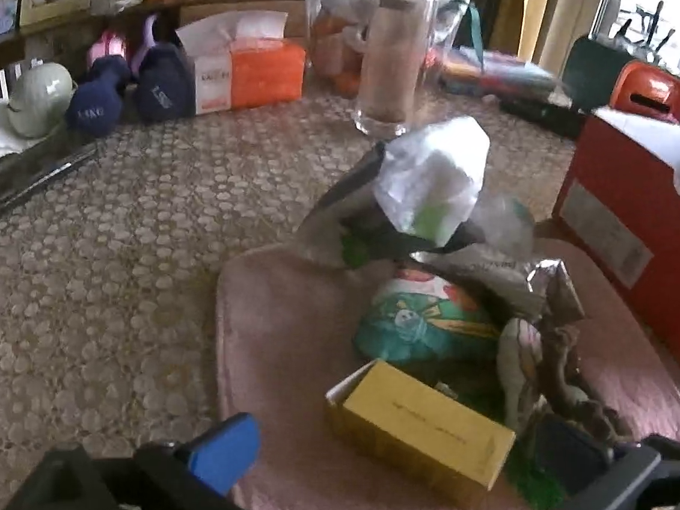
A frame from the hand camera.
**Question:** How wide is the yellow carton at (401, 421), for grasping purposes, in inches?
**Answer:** That'd be about 1.5 in.

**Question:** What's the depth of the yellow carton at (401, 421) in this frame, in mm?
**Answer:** 181 mm from the camera.

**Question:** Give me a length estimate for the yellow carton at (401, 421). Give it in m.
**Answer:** Best guess, 0.078 m.

